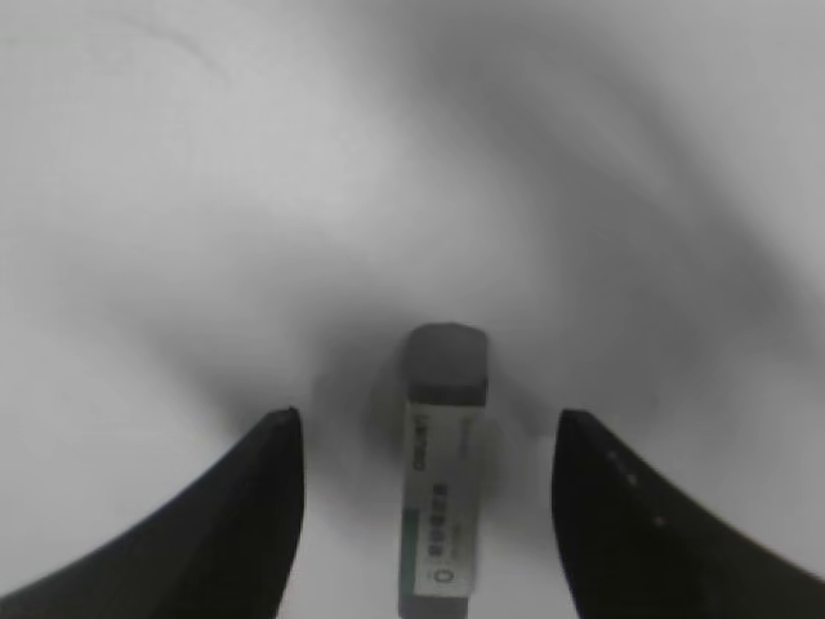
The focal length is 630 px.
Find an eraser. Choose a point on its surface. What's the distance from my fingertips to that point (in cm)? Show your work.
Where the fingertips would meet: at (424, 453), depth ≈ 12.0 cm
Eraser: at (442, 472), depth ≈ 12.7 cm
Ahead = object depth - fingertip depth = 12.7 - 12.0 = 0.7 cm
Right of the fingertips ≈ 0.4 cm
Down from the fingertips ≈ 0.6 cm
Distance = √(ahead² + right² + down²) = √(0.7² + 0.4² + 0.6²) = 1.0 cm
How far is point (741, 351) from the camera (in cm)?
12.7
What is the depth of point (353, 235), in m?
0.12
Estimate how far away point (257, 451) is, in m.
0.10
